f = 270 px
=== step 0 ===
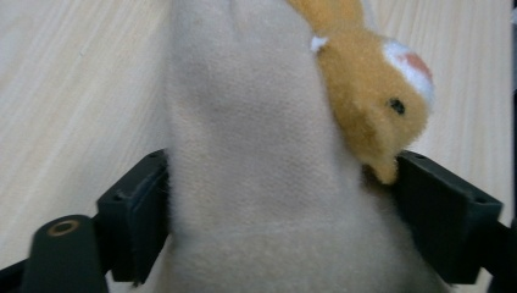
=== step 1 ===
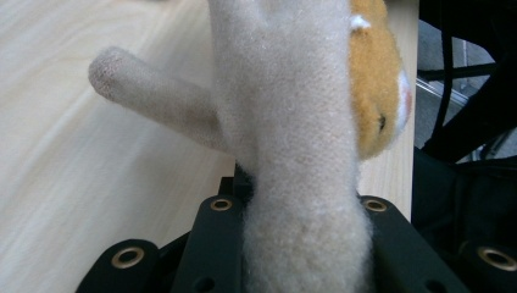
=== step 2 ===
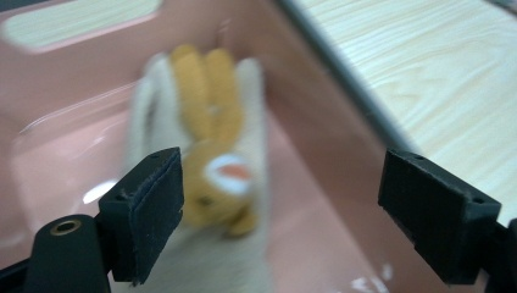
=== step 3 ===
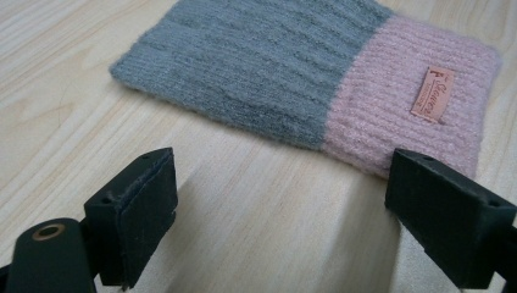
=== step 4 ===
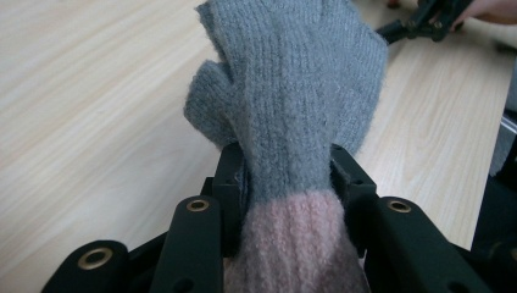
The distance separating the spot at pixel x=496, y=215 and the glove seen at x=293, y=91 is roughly 41.5 cm.
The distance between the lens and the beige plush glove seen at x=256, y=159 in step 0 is 7.2 cm.
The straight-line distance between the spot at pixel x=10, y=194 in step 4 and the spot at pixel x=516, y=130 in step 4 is 165.4 cm.
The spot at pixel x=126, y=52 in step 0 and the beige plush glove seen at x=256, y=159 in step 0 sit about 9.2 cm from each other.
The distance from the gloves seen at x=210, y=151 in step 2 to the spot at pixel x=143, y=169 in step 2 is 6.9 cm.
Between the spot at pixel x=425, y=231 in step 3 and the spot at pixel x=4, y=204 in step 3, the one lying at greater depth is the spot at pixel x=4, y=204 in step 3.
